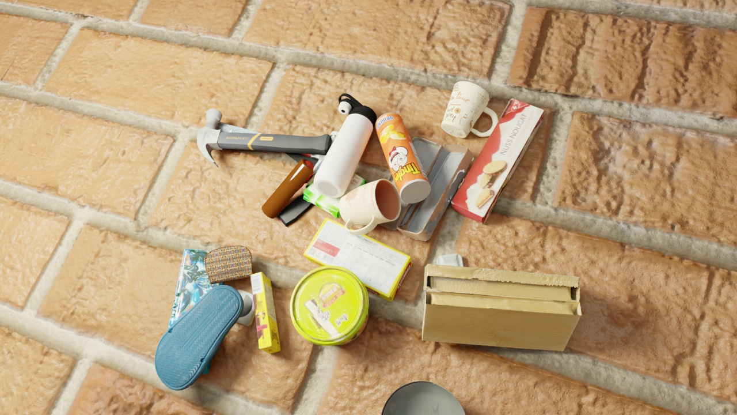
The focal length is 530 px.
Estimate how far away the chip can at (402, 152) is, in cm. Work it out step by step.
Edges: (385, 113), (419, 202)
Physical size across the line of sight ≈ 19.4 cm
Apparent size = √((419 - 385)² + (202 - 113)²) = 95 px
Distance from the camera = focal length × physical size / apparent size = 530 × 19.4 / 95 = 108.2 cm
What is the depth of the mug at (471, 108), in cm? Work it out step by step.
Edges: (464, 80), (464, 138)
Physical size across the line of sight ≈ 12.2 cm
Apparent size = 138 - 80 = 58 px
Distance from the camera = focal length × physical size / apparent size = 530 × 12.2 / 58 = 111.5 cm
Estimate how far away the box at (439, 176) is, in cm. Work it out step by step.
Edges: (445, 145), (411, 238)
Physical size across the line of sight ≈ 20.4 cm
Apparent size = √((445 - 411)² + (238 - 145)²) = 99 px
Distance from the camera = focal length × physical size / apparent size = 530 × 20.4 / 99 = 109.2 cm
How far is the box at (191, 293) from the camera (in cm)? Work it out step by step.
Edges: (187, 248), (170, 328)
Physical size across the line of sight ≈ 16.6 cm
Apparent size = √((187 - 170)² + (328 - 248)²) = 82 px
Distance from the camera = focal length × physical size / apparent size = 530 × 16.6 / 82 = 107.3 cm
